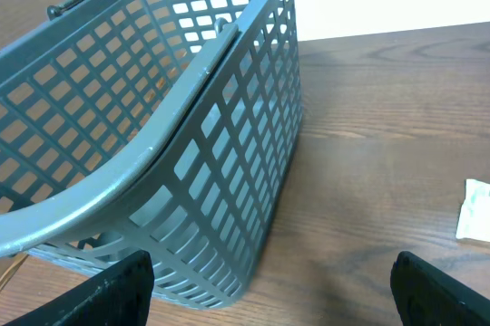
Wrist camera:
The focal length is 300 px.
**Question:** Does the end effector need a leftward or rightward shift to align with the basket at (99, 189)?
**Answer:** left

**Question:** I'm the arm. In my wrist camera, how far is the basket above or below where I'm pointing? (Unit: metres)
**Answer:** 0.010 m up

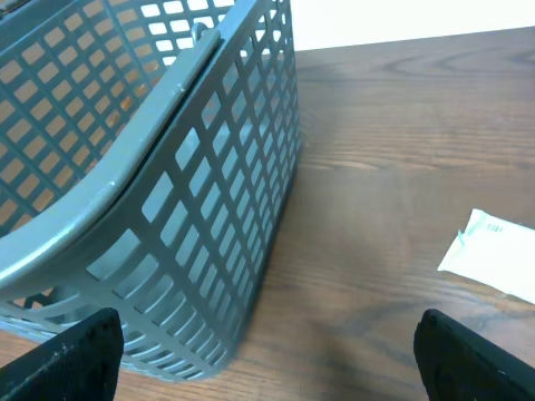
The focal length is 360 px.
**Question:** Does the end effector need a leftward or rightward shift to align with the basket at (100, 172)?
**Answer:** left

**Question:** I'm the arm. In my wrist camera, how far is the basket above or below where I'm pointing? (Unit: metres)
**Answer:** 0.023 m up

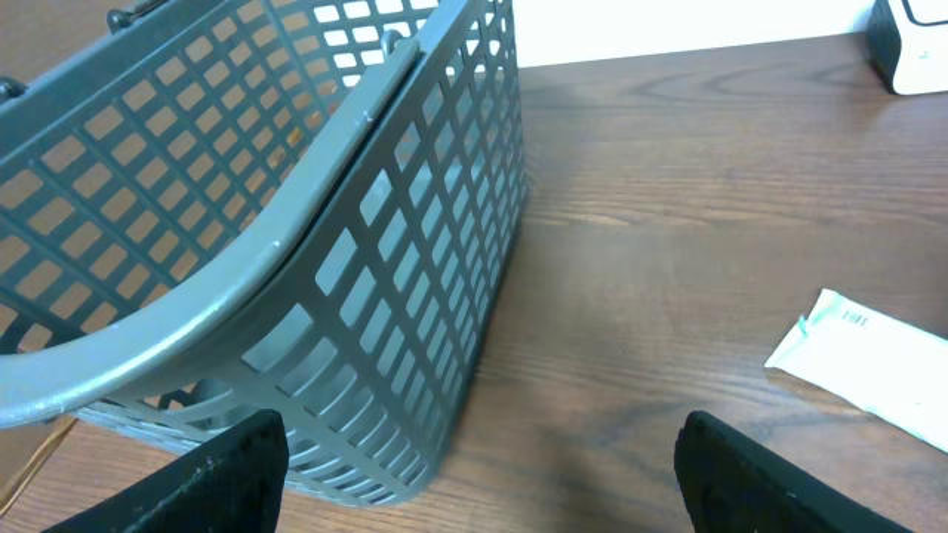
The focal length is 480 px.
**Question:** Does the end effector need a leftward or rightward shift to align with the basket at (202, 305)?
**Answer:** left

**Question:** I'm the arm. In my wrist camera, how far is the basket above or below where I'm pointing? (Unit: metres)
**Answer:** 0.011 m up

